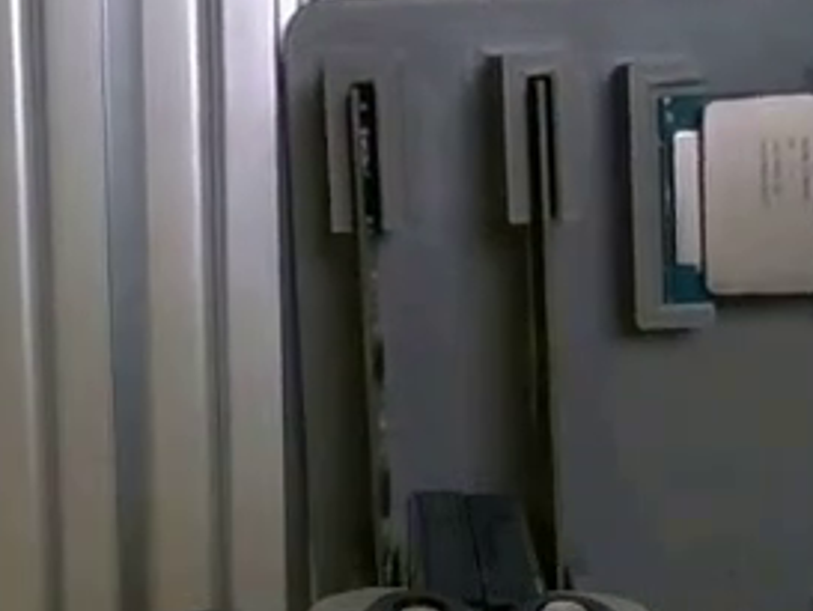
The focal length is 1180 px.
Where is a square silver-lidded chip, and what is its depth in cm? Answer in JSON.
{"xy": [790, 177], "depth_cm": 24.9}
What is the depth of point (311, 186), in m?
0.265
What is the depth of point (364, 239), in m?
0.235
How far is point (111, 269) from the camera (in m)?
0.270
